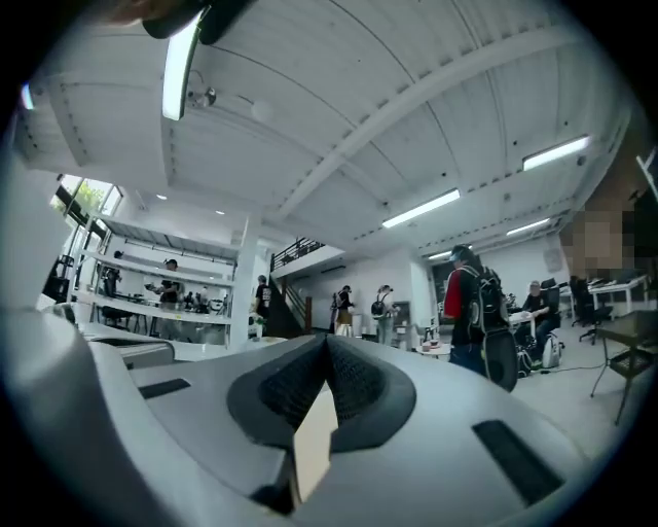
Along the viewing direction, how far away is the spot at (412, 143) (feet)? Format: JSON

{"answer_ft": 4.7}

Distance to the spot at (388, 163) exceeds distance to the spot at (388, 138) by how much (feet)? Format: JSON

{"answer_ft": 1.1}

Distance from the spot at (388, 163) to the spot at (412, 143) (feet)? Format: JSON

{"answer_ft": 1.3}

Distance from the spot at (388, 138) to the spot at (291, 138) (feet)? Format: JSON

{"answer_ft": 3.5}

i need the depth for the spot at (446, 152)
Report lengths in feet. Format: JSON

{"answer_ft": 4.7}

